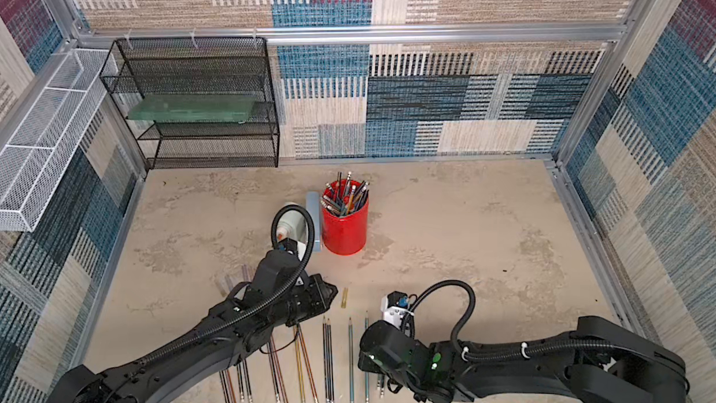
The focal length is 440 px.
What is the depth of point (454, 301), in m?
0.964
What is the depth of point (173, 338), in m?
0.551
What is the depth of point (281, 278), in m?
0.662
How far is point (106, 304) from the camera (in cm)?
97.8
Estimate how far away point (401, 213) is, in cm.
112.9
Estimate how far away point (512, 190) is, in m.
1.169
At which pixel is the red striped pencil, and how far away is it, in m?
(233, 402), 0.831 m
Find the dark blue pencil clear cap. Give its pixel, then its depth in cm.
(323, 321), 93.4 cm
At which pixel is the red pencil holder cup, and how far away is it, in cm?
(344, 201), 96.0 cm
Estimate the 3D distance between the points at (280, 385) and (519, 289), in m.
0.557
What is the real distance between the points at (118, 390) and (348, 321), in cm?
54.9
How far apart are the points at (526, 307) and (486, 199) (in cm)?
30.2
